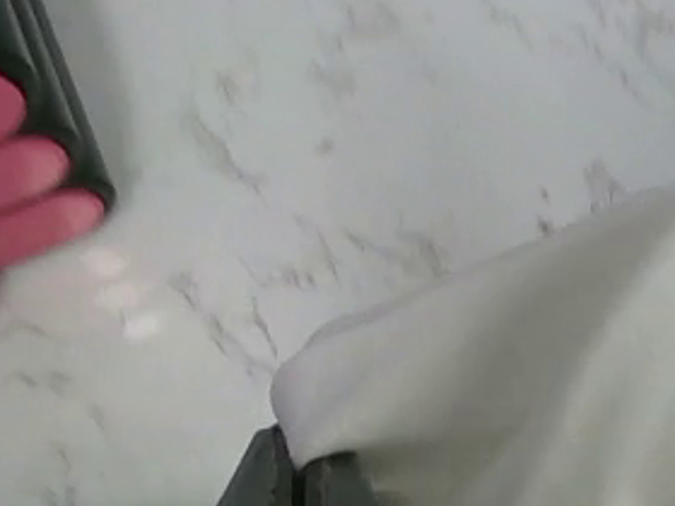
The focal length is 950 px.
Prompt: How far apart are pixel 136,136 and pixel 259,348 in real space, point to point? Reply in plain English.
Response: In the real scene, pixel 136,136 and pixel 259,348 are separated by 15.1 cm, point to point.

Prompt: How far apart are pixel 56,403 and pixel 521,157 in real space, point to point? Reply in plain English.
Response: In the real scene, pixel 56,403 and pixel 521,157 are separated by 29.0 cm, point to point.

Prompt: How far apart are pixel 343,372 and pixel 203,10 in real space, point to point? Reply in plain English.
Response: In the real scene, pixel 343,372 and pixel 203,10 are separated by 48.8 cm, point to point.

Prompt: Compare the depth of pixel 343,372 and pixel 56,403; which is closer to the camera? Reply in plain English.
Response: Between pixel 56,403 and pixel 343,372, the nearer to the camera turns out to be pixel 343,372.

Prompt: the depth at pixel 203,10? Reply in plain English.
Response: The camera depth at pixel 203,10 is 58.7 cm.

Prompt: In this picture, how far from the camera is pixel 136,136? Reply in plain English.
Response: From the viewpoint of this photo, pixel 136,136 is 55.9 cm away.

